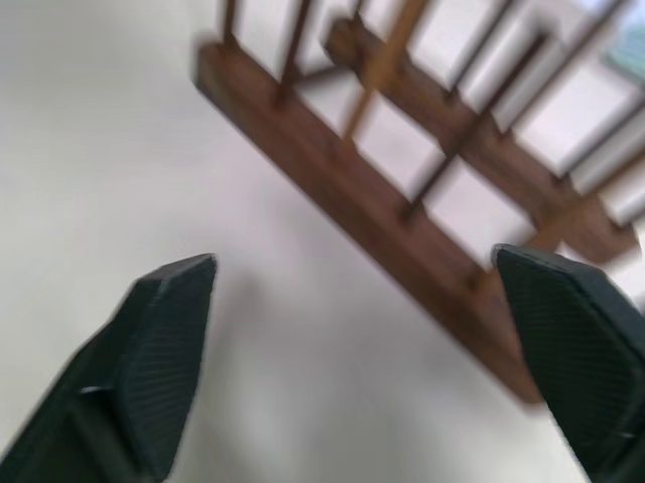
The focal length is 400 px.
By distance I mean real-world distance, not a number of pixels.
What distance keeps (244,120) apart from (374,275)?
0.273 ft

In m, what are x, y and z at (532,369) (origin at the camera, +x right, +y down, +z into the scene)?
(0.046, 0.028, 0.085)

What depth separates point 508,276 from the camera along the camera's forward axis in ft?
0.316

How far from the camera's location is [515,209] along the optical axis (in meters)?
0.195

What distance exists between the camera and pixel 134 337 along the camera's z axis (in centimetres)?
6.3

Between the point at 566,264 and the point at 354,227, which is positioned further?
the point at 354,227

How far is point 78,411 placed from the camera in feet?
0.182

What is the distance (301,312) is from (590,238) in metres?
0.143

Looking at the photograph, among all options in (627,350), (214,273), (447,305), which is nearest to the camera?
(627,350)

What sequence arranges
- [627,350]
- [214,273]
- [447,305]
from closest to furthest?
[627,350]
[214,273]
[447,305]

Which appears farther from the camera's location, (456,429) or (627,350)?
(456,429)

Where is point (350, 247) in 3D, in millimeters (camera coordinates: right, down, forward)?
(12, 2, 152)

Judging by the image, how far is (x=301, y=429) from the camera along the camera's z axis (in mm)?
107

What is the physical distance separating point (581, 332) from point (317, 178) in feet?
0.347

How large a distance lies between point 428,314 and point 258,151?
0.094 m

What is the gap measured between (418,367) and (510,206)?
4.26 inches

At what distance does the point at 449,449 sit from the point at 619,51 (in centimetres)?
43.9

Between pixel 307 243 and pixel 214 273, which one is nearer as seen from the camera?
pixel 214 273

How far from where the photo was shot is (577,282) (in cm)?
7.1

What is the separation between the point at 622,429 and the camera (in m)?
0.061

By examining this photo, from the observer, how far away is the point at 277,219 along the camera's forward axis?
0.148 metres

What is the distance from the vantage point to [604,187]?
0.108 m

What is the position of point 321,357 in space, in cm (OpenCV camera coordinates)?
(0.1, 3.5, 12.0)
